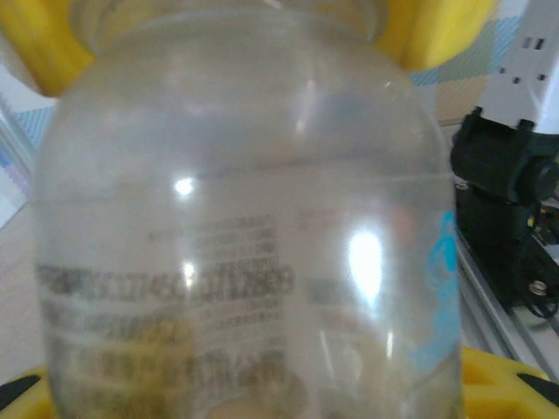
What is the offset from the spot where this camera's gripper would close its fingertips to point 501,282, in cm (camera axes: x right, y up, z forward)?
(23.2, -3.8, 25.4)

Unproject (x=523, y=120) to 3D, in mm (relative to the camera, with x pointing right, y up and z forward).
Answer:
(214, 77, 291)

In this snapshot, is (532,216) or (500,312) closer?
(500,312)

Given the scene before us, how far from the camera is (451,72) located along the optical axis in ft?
1.964

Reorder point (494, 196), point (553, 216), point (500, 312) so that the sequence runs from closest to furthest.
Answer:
point (500, 312) < point (494, 196) < point (553, 216)

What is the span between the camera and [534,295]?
329mm

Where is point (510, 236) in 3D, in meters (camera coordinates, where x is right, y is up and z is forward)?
(0.256, -0.029, 0.368)

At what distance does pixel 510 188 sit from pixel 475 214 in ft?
0.223

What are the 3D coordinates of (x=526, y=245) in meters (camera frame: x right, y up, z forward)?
(0.273, -0.038, 0.368)

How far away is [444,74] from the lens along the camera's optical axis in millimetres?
602

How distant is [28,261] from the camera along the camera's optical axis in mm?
539

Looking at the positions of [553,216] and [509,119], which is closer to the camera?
[509,119]

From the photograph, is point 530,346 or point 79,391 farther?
point 530,346

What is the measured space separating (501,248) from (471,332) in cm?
11.1

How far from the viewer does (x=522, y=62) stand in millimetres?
285

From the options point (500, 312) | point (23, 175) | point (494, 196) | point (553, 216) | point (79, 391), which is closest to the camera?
point (79, 391)

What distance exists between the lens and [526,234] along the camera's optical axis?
0.371 m

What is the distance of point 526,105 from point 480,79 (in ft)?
1.260

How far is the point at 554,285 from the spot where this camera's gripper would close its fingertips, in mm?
363

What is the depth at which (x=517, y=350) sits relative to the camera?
299 millimetres

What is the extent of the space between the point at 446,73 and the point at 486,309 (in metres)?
0.441

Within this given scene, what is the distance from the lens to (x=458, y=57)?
22.98 inches

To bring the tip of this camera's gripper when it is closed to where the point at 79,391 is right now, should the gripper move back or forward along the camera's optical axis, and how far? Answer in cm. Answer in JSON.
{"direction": "back", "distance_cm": 4.9}

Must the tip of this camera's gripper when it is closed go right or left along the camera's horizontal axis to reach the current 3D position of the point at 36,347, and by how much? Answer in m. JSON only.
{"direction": "left", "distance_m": 0.282}

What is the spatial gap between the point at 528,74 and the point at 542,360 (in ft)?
0.791

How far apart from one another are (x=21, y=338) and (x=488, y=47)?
81.5 centimetres

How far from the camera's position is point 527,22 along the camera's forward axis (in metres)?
0.279
